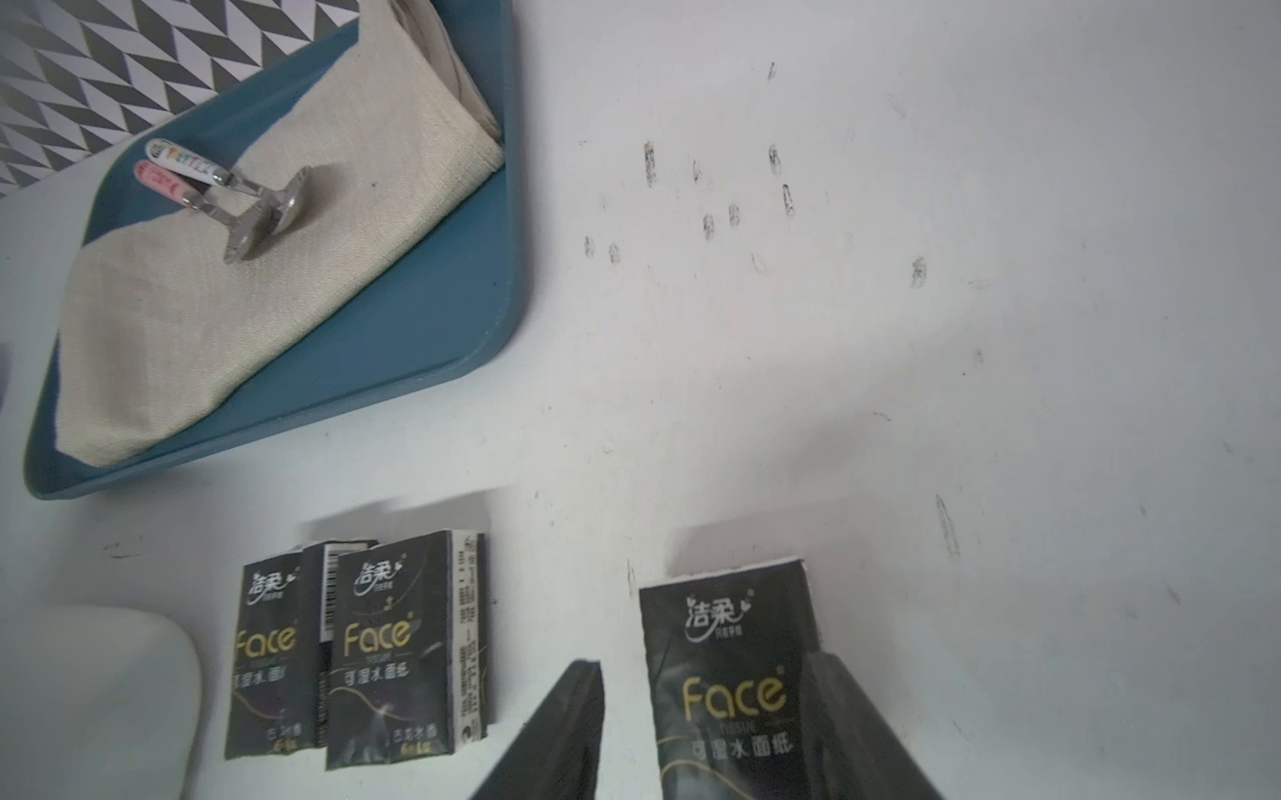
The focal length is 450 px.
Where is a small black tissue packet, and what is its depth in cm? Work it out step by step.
Pixel: (407, 673)
Opposite edges: (334, 648), (486, 652)
Span in the image = √((486 - 334)² + (652 - 648)²) = 152 px
Actual span ≈ 4.9 cm
Depth = focal length × actual span / span in the image = 450 × 4.9 / 152 = 14.5 cm
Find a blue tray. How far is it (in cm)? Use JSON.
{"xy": [434, 318], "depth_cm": 18.8}
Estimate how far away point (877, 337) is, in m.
0.14
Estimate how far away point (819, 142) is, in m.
0.16
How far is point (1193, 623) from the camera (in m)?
0.10
